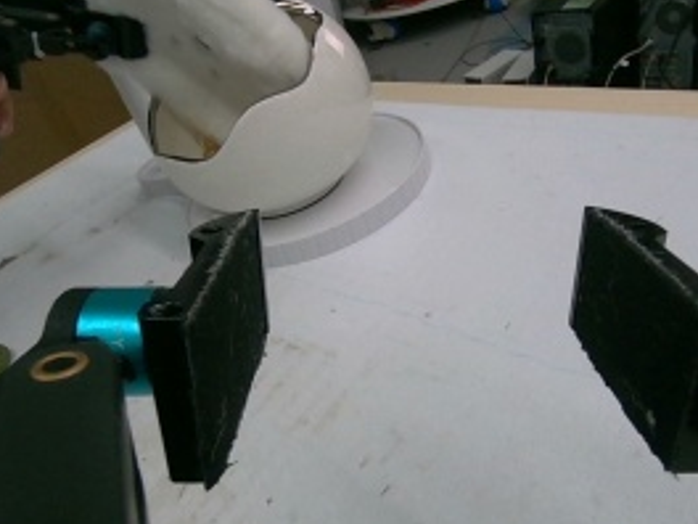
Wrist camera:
larger camera distance the spot at <403, 517> or the spot at <421, 125>	spot at <421, 125>
the spot at <421, 297> depth (m)	0.275
bowl in frame	Yes
